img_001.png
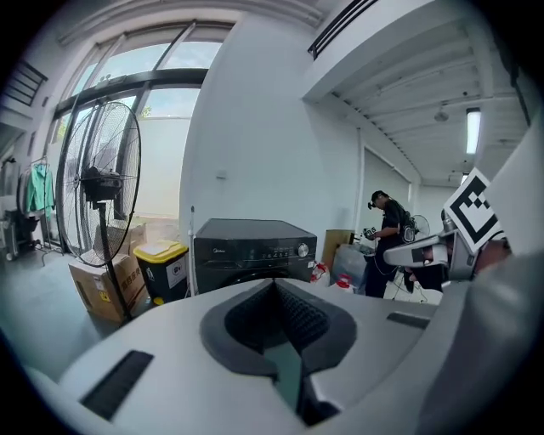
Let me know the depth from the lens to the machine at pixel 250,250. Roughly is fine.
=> approximately 53 centimetres
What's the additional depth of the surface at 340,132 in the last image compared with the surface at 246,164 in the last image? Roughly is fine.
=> approximately 34 centimetres
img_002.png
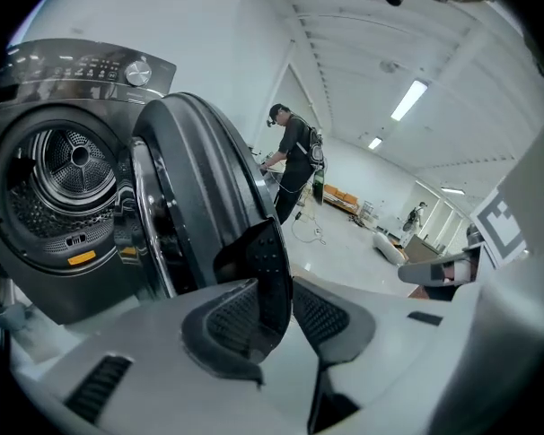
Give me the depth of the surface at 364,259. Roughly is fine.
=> approximately 215 centimetres
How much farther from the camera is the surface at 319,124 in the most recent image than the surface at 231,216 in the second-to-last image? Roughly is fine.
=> 256 centimetres
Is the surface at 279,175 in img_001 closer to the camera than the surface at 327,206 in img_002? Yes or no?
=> yes
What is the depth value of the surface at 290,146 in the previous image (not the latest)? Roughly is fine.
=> approximately 131 centimetres
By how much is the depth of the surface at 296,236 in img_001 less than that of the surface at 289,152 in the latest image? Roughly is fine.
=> 61 centimetres
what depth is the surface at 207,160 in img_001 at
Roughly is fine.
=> approximately 107 centimetres
